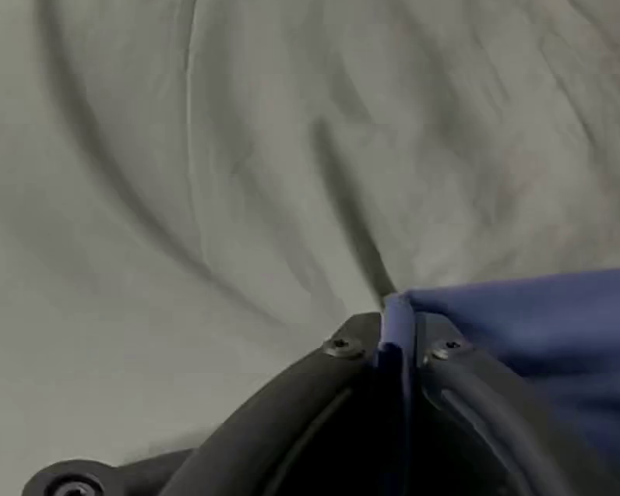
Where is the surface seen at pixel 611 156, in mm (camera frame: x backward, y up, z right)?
(-124, 27, 101)

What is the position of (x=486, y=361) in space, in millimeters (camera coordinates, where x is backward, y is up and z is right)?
(-84, -24, 34)

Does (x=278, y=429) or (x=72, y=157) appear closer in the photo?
(x=278, y=429)

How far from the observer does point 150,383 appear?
151 mm

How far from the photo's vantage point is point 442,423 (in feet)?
0.279

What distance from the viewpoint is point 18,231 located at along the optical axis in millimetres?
202

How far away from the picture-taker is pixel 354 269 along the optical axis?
0.466 feet

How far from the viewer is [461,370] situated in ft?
0.273

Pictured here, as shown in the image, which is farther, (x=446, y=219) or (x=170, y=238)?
(x=170, y=238)

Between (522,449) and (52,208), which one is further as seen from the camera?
(52,208)

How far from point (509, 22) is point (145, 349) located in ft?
0.634

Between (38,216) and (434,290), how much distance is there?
18.8 cm

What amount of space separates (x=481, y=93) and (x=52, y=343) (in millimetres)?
201

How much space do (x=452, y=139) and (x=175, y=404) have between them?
0.133m

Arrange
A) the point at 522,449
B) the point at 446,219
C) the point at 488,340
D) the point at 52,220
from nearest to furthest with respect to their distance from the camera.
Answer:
the point at 522,449
the point at 488,340
the point at 446,219
the point at 52,220

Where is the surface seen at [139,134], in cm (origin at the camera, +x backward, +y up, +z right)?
(-19.6, 4.8, -8.1)

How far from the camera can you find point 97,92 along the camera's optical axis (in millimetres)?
220

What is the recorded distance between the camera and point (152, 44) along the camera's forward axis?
22.1 centimetres

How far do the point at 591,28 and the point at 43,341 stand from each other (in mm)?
268

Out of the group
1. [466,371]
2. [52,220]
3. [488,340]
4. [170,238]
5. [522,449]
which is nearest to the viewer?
[522,449]

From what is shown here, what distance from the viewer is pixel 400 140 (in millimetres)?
152

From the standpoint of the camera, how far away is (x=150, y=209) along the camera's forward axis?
0.582 feet

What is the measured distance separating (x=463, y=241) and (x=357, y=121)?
0.062m
